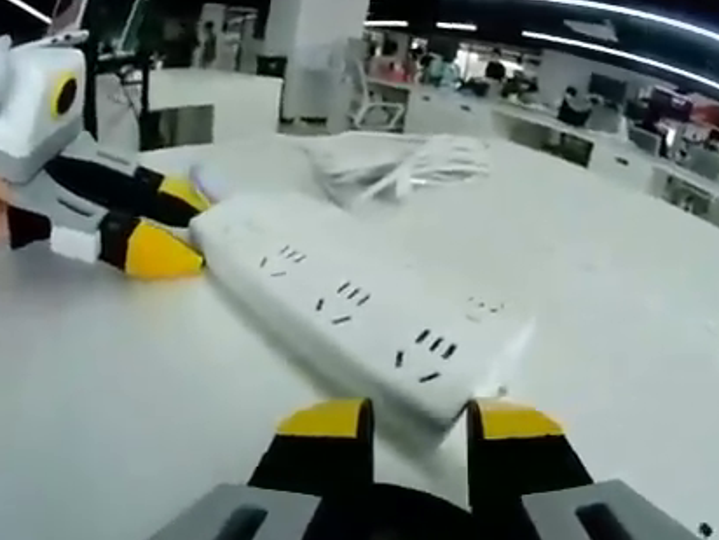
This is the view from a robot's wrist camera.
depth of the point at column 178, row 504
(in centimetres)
I'd estimate 10.0 centimetres.
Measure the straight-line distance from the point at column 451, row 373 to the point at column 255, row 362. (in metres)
Roughly 0.090 metres.
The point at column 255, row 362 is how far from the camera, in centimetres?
Somewhere near 16.8 centimetres.
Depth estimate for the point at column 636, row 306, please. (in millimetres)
About 240 millimetres.
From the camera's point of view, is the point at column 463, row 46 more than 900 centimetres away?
no
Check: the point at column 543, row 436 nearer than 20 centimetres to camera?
yes
